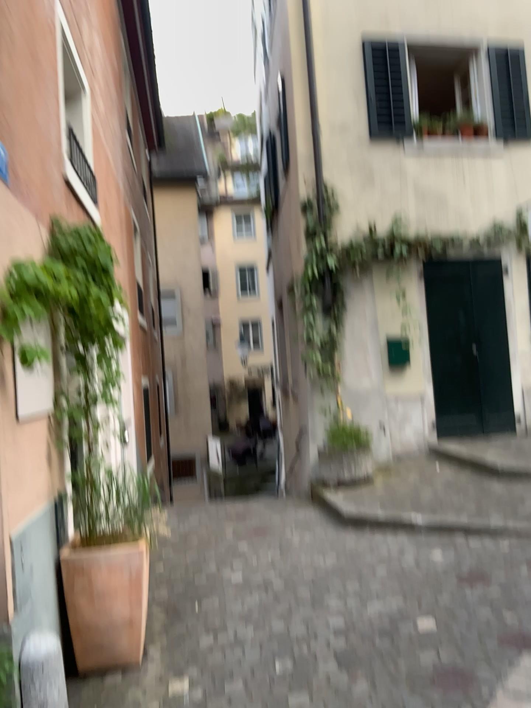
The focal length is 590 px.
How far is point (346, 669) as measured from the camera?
2.66 meters

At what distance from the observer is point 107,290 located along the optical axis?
11.1ft

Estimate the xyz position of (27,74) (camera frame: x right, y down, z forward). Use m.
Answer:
(-1.30, -1.50, 3.22)

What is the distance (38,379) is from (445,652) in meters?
2.22

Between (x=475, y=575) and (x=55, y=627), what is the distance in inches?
91.4

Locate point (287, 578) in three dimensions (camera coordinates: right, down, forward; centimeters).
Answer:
(14, 148, 388)

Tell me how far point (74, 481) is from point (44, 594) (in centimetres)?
71

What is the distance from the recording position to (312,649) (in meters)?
2.88

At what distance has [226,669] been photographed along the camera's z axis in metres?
2.82

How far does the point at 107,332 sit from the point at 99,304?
0.18 m

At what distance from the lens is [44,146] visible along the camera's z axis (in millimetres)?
3393

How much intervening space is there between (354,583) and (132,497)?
58.0 inches

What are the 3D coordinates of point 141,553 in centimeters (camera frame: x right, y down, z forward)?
(-65, 104, 306)

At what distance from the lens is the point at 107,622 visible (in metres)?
3.01

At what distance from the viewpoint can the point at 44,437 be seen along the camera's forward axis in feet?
9.14

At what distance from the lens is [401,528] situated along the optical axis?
4621mm

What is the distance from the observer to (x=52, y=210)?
135 inches
